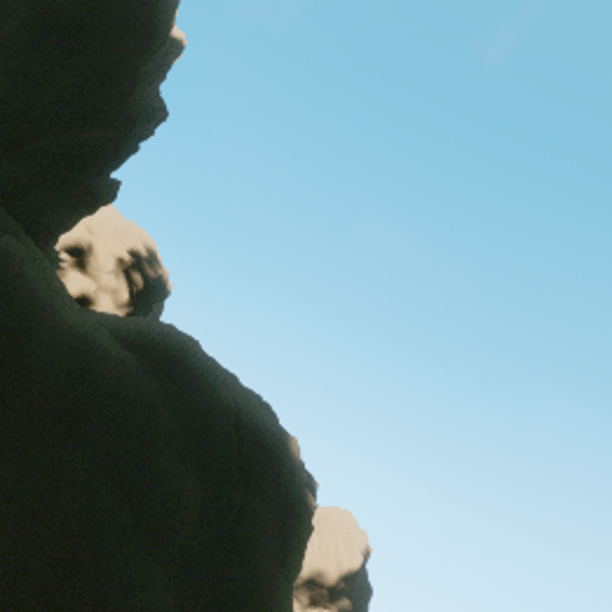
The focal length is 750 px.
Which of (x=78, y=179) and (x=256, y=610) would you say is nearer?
(x=256, y=610)

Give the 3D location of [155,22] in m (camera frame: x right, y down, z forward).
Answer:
(-8.00, -14.95, 36.94)

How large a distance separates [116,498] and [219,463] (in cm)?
528

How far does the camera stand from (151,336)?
33.7 m

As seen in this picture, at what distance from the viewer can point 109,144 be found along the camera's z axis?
3750cm

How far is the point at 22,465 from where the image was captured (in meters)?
23.3

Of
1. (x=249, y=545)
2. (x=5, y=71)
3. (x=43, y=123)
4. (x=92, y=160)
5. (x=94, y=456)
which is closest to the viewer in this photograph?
(x=94, y=456)

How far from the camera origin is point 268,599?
86.6 ft

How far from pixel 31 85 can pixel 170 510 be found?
19.6 metres

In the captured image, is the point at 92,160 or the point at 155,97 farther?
the point at 155,97

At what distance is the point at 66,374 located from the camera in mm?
26501

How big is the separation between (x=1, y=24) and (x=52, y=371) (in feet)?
47.9

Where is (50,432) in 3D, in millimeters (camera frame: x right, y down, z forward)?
(-8141, 3729, 24562)

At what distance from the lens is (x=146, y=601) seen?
22642 millimetres

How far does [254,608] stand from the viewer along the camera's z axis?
26.0 m

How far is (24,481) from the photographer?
2278 cm

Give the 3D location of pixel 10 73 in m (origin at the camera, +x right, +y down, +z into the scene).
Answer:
(-13.30, -10.33, 31.31)

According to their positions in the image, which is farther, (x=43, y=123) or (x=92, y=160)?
(x=92, y=160)

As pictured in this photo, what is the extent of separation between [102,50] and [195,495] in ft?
70.8

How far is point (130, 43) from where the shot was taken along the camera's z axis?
35.9 m

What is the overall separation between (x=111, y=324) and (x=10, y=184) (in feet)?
26.4

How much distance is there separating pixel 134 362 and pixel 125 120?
14.9 m

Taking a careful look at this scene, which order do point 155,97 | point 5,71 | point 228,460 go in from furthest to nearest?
point 155,97
point 5,71
point 228,460
